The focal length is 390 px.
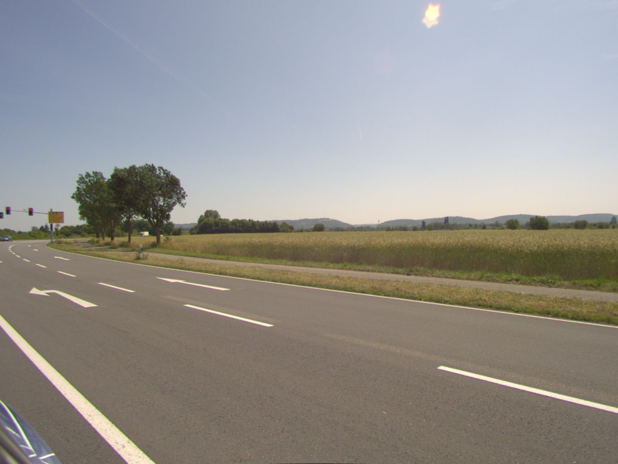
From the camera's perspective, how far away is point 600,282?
11168mm

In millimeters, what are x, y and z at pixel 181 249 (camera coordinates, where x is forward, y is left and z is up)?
(38958, 12669, -1670)

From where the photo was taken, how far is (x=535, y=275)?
13.8m

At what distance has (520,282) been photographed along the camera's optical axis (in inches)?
494

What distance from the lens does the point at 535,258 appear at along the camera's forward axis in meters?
13.9

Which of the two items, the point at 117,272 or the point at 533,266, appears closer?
the point at 533,266

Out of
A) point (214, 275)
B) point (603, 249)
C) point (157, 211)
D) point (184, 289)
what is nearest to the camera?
point (184, 289)

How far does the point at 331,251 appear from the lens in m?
21.7

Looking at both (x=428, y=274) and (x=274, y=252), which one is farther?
(x=274, y=252)

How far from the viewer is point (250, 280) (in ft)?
45.5

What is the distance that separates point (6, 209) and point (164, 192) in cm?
4300

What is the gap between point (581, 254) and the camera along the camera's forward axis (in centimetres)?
1298

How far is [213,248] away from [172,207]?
13120 mm

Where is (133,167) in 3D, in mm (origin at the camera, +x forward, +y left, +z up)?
(44682, 20036, 7177)

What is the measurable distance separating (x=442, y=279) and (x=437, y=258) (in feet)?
9.24

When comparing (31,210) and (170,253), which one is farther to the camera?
(31,210)

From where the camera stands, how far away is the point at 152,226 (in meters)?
44.1

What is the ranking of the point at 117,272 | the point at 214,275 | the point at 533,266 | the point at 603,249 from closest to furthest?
the point at 603,249 → the point at 533,266 → the point at 214,275 → the point at 117,272

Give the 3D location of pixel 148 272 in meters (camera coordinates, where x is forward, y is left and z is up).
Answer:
(17.59, 7.21, -1.76)

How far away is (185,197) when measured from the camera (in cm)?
4562

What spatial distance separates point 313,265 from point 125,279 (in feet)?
29.4

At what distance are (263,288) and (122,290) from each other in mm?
3990

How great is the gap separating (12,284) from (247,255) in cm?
1603
